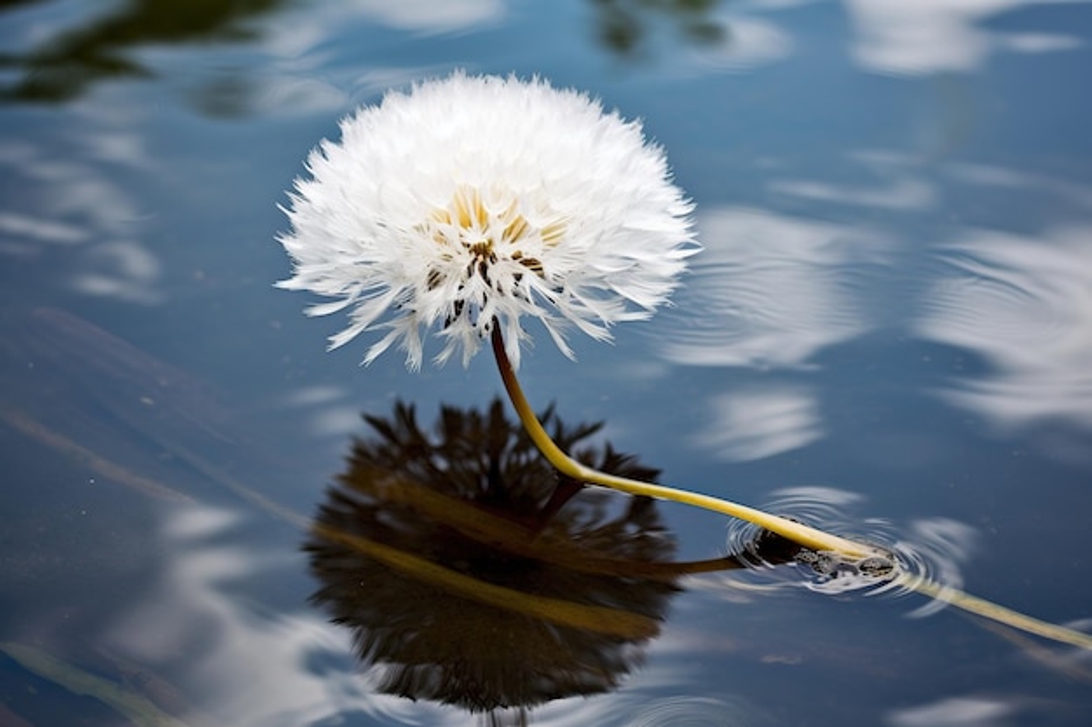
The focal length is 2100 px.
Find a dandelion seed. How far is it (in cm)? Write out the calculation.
Pixel: (485, 217)
Edges: (279, 237), (688, 210)
Apparent size = √((688 − 279)² + (237 − 210)²) = 410 px
Real size ≈ 4.4 cm
Depth = focal length × real size ÷ apparent size = 2100 × 4.4 ÷ 410 = 22.5 cm
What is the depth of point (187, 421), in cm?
24.9
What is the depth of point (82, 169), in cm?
30.0
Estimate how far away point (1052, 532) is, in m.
0.229
